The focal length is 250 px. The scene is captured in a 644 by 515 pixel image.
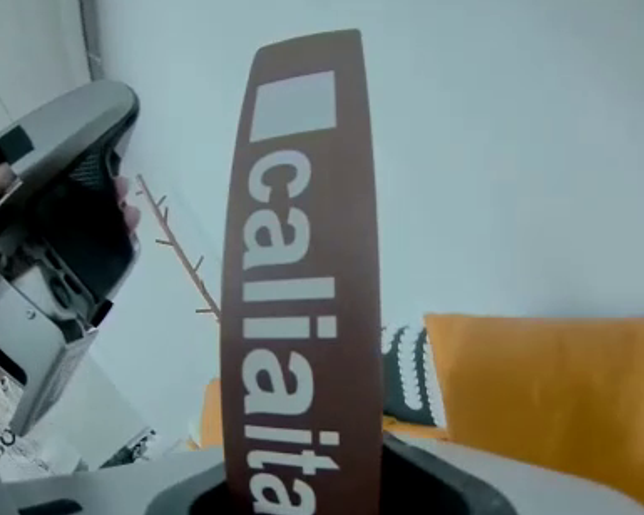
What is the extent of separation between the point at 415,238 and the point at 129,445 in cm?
242.3

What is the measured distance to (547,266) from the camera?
26.5cm

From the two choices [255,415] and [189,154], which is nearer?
[255,415]

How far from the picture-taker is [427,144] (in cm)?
32.4

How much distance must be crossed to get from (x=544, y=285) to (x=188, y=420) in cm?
221.8

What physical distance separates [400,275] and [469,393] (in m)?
0.275

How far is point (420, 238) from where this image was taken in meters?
0.406

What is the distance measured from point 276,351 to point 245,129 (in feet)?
0.238

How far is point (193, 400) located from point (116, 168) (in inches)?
80.47

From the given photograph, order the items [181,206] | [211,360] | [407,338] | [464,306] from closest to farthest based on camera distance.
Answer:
[464,306], [407,338], [181,206], [211,360]

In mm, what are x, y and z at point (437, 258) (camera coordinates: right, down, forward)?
(191, -3, 399)

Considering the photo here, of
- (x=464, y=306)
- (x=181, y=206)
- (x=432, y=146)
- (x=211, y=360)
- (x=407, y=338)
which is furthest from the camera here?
(x=211, y=360)

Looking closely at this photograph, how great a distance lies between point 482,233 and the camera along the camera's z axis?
32.3 cm

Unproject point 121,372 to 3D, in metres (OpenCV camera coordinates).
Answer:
(-1.483, 0.770, 1.447)

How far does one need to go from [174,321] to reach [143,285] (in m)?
0.360

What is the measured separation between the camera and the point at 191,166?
0.933 metres

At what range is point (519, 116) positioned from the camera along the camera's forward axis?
0.230 meters

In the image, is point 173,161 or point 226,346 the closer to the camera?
point 226,346

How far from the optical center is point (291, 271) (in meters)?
0.063

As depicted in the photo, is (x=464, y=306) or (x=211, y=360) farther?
(x=211, y=360)

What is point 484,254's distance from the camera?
33.4cm

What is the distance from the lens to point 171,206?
4.437 feet

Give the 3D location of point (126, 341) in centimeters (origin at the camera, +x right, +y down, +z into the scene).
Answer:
(-143.1, 55.5, 151.1)
